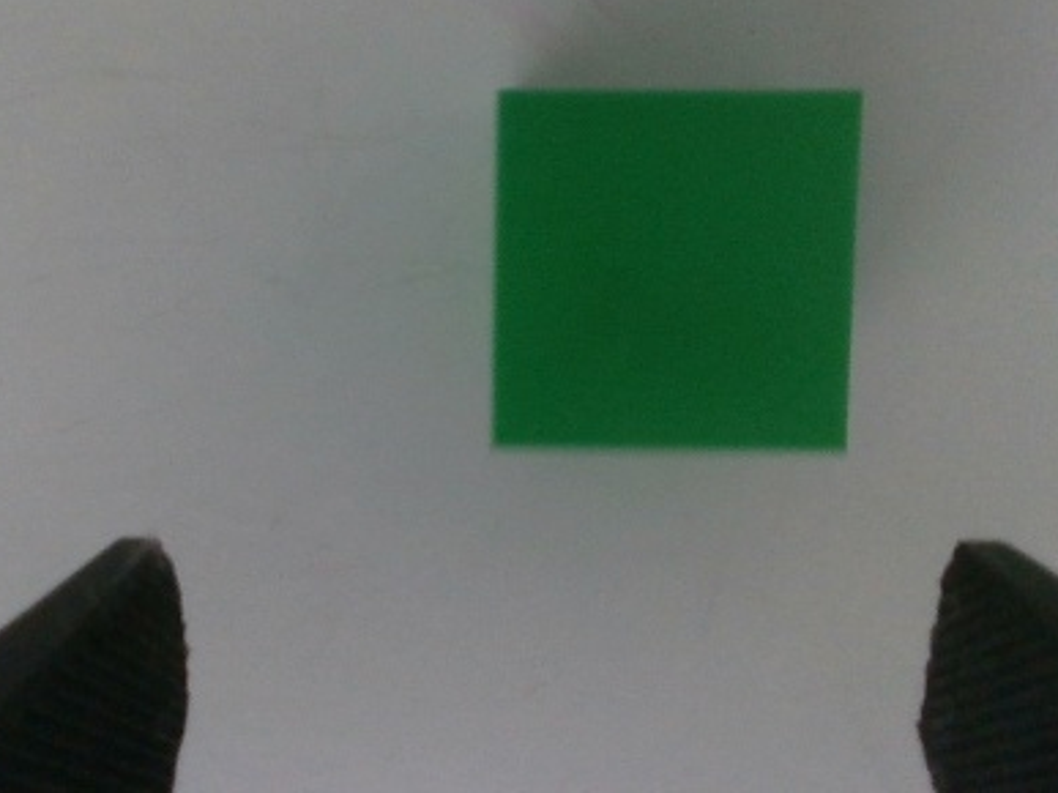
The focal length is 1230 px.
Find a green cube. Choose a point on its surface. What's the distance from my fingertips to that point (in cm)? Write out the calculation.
Where the fingertips would meet: pixel (547, 640), depth ≈ 11.9 cm
Green cube: pixel (673, 192), depth ≈ 16.3 cm
Ahead = object depth − fingertip depth = 16.3 − 11.9 = 4.4 cm
Right of the fingertips ≈ 1.9 cm
Down from the fingertips ≈ -4.7 cm
Total distance = √(ahead² + right² + down²) = √(4.4² + 1.9² + (-4.7)²) = 6.7 cm
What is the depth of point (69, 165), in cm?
21.6
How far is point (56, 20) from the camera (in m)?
0.214
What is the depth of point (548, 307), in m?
0.165
